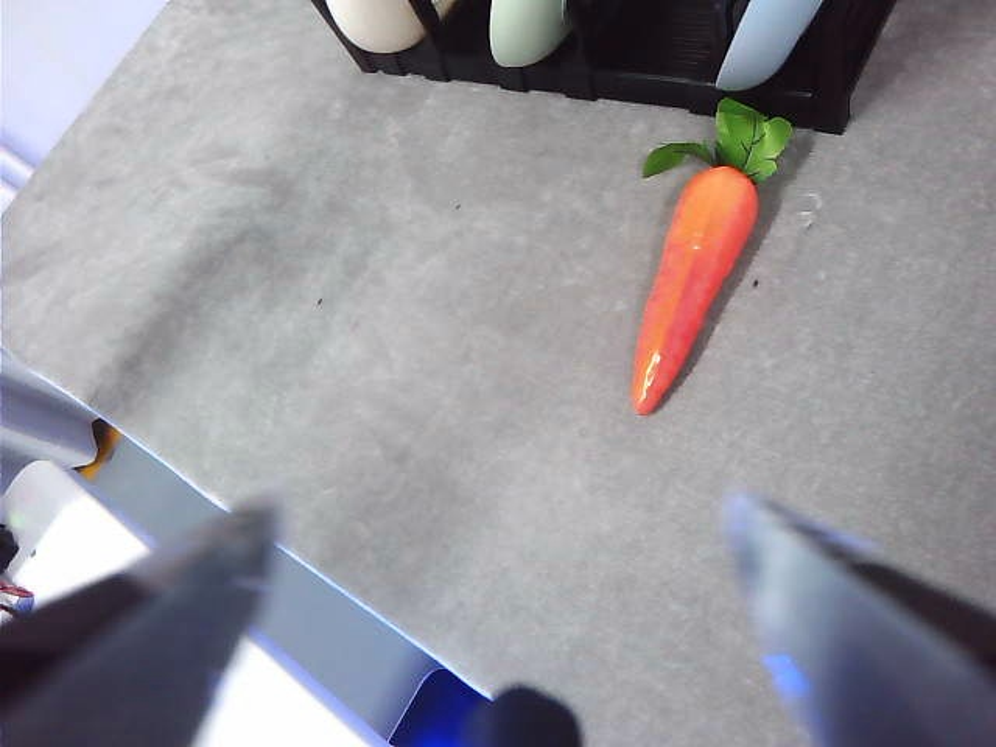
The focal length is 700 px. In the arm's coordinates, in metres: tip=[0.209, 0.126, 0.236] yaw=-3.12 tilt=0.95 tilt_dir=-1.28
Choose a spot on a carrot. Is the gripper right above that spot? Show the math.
Carrot: pixel (693, 280)
Going straight down, the gripper lands at: (677, 669)
Offset right in the image ~ 0.034 m
Offset up in the image ~ 0.185 m
Image right, in the arm's axes = (cos(yaw), sin(yaw)) = (cos(-3.12), sin(-3.12)) = (-1.000, -0.022)
Image up, in the arm's axes = (-sin(yaw), cos(yaw)) = (0.022, -1.000)
Move = offset right * image right + offset up * image up = 0.034 * (-1.000, -0.022) + 0.185 * (0.022, -1.000) = (-0.030, -0.186) m
Target = tip + move = (0.209, 0.126) + (-0.030, -0.186) = (0.179, -0.060) m
Distance to move = sqrt((-0.030)**2 + (-0.186)**2) = 0.188 m
Lined up (within 0.02 m)? 0.188 >= 0.02, so no
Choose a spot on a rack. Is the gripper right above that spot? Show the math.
Rack: pixel (623, 64)
Going straight down, the gripper lands at: (677, 669)
Offset right in the image ~ 0.010 m, after correcting for the viewing angle (in raw pixels, the point is left of the landing spot)
Offset up in the image ~ 0.371 m
Image right, in the arm's axes = (cos(yaw), sin(yaw)) = (cos(-3.12), sin(-3.12)) = (-1.000, -0.022)
Image up, in the arm's axes = (-sin(yaw), cos(yaw)) = (0.022, -1.000)
Move = offset right * image right + offset up * image up = 0.010 * (-1.000, -0.022) + 0.371 * (0.022, -1.000) = (-0.002, -0.371) m
Target = tip + move = (0.209, 0.126) + (-0.002, -0.371) = (0.207, -0.245) m
Distance to move = sqrt((-0.002)**2 + (-0.371)**2) = 0.371 m
Lined up (within 0.02 m)? 0.371 >= 0.02, so no
